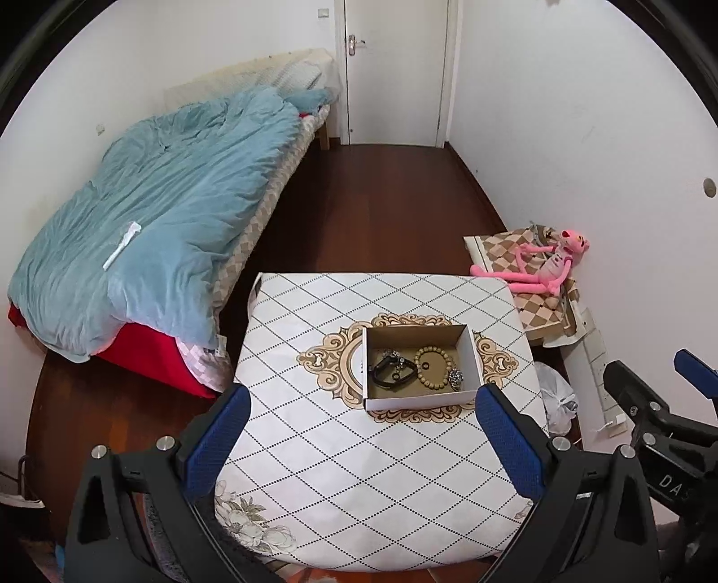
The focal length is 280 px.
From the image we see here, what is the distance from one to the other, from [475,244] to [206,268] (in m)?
0.930

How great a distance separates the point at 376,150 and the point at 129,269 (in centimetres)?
221.3

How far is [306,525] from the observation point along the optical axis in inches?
12.19

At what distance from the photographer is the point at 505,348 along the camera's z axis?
1.609ft

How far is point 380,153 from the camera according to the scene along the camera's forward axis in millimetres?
2069

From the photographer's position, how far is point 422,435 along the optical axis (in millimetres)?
400

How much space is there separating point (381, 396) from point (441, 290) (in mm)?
269

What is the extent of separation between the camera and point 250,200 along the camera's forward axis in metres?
0.709

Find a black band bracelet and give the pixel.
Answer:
(391, 373)

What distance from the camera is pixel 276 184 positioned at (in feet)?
3.002

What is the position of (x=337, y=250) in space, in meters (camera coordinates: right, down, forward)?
(-0.115, -0.268, 1.322)

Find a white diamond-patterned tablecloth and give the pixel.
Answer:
(359, 458)

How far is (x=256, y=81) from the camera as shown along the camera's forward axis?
1510 mm

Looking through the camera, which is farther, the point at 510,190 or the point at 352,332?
the point at 510,190

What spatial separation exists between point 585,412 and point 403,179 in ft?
5.723

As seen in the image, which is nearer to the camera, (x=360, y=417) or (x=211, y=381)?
(x=360, y=417)

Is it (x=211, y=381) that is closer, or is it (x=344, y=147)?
(x=211, y=381)

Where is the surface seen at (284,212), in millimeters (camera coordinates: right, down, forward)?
(-457, -550, 1526)

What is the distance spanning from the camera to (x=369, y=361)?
0.479m

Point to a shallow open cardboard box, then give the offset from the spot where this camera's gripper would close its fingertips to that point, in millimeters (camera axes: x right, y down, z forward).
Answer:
(422,366), offset (109, 74, 342)
